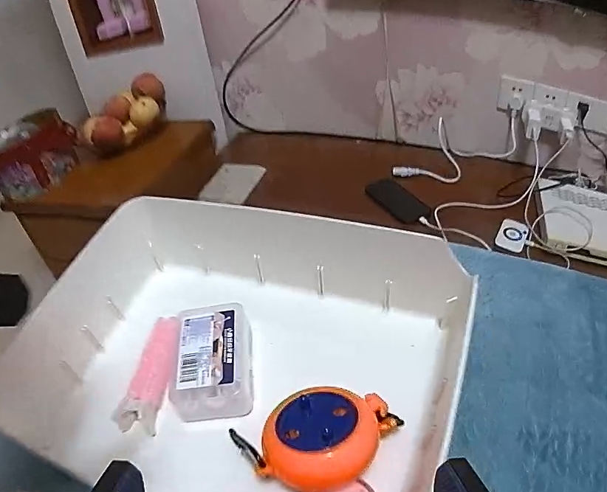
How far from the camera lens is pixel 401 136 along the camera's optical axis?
1.172m

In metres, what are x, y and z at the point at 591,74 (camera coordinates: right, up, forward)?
(0.659, 0.440, 0.857)

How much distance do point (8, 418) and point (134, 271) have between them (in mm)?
186

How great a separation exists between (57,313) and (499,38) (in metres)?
1.016

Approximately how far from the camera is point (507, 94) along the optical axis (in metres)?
0.975

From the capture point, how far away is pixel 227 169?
1174 mm

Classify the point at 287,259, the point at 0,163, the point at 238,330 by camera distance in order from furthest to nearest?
the point at 0,163 → the point at 287,259 → the point at 238,330

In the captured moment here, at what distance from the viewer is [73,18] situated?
1.052 metres

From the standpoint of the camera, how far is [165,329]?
0.364 meters

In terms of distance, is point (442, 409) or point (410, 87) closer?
point (442, 409)

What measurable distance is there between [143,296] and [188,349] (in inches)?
4.90

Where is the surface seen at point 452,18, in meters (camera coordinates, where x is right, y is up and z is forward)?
(0.333, 0.537, 0.912)

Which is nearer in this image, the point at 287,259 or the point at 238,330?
the point at 238,330

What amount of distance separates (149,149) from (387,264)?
0.903 meters

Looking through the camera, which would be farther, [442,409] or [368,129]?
[368,129]

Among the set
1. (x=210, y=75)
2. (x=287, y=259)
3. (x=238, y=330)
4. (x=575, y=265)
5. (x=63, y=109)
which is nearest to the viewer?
(x=238, y=330)

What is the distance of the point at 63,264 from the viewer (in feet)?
3.840

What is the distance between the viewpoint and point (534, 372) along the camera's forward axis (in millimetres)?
332

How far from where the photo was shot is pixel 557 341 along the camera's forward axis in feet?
1.151

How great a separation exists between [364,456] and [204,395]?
0.395ft

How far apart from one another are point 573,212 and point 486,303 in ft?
2.107

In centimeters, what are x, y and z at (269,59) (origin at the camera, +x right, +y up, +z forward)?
(-8.5, 50.2, 113.9)

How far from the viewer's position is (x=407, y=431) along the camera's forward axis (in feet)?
1.017
